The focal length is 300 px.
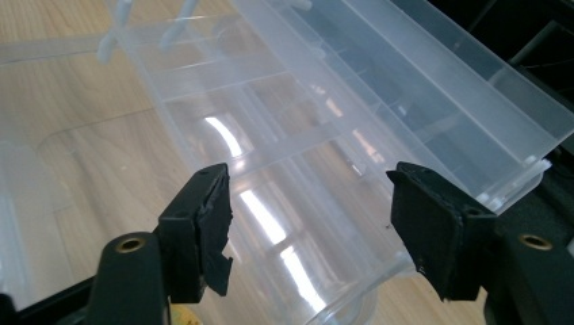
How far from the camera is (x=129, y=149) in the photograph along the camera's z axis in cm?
32.3

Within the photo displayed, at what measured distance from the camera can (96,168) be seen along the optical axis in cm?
30.3

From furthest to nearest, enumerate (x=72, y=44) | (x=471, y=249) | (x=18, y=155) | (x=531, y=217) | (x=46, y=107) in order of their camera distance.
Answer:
(x=531, y=217) > (x=72, y=44) > (x=46, y=107) > (x=18, y=155) > (x=471, y=249)

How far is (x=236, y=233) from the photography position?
298 mm

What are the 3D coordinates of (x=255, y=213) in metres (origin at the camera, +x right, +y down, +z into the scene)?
(-0.033, 0.054, 0.314)

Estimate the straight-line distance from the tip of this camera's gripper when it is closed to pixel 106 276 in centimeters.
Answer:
7.3

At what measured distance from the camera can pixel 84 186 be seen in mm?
289

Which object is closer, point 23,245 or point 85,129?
point 23,245

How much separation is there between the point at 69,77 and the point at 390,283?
445 mm

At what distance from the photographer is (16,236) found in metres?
0.253

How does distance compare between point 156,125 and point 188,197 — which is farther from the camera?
point 156,125

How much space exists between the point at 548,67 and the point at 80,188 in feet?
5.968

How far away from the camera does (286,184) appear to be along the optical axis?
1.124ft

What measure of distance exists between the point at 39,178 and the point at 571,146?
5.712 feet

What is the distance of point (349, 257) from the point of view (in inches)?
12.18

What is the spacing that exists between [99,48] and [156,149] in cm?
19.0

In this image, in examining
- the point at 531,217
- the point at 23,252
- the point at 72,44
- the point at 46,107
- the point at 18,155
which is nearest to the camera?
the point at 23,252

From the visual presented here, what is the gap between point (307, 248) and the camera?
0.306 m

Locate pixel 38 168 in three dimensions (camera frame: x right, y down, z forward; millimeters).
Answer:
(-245, 6, 289)

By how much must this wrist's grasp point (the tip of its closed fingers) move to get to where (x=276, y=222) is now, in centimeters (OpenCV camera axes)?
(-1.9, 5.7, 20.2)

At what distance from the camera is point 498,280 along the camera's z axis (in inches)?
2.46

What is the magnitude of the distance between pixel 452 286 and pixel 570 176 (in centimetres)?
206.4

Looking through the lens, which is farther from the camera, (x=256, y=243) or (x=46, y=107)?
(x=46, y=107)

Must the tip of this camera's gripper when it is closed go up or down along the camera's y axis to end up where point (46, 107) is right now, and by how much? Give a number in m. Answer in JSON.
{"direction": "up", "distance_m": 0.068}

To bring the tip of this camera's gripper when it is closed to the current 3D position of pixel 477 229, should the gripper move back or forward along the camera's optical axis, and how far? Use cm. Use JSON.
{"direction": "back", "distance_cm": 4.6}

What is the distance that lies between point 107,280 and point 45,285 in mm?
258

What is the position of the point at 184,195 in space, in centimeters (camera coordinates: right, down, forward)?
(-2.7, 0.9, 7.8)
